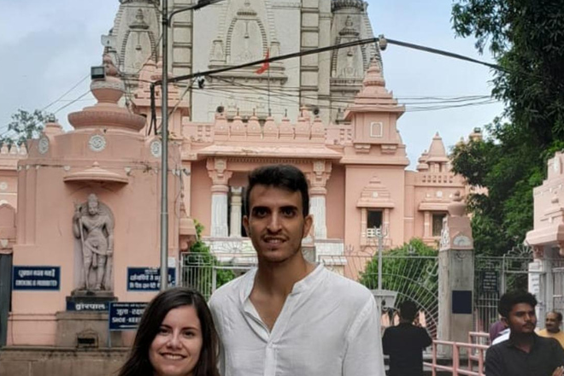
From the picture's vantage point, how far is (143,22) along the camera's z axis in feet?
162

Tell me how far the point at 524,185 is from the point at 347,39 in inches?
793

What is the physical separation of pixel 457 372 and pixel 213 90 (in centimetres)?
3280

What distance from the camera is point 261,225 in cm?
348

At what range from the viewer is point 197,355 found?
323cm

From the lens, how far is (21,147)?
47.4m

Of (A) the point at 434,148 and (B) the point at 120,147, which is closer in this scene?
(B) the point at 120,147

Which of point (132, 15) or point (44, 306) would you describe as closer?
point (44, 306)

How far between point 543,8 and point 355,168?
83.3 ft

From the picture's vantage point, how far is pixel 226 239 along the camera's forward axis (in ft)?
115

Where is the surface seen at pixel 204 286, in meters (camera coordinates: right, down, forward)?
(-1.24, 1.59, 19.23)

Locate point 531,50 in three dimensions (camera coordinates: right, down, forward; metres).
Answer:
(3.09, -1.69, 14.75)

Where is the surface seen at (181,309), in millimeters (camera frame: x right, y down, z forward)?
(-270, 328, 3222)

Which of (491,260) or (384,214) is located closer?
(491,260)

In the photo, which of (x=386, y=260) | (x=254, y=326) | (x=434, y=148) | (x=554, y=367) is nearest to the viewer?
(x=254, y=326)

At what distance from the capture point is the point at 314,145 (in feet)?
126

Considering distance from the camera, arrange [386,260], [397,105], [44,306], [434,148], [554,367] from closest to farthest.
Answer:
[554,367] → [44,306] → [386,260] → [397,105] → [434,148]

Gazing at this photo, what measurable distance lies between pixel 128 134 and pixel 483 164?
17.8 m

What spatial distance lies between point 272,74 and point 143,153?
27660 mm

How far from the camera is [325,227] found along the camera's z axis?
130 ft

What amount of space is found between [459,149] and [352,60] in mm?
14477

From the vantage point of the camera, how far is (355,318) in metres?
3.48

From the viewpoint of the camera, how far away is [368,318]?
11.5 ft
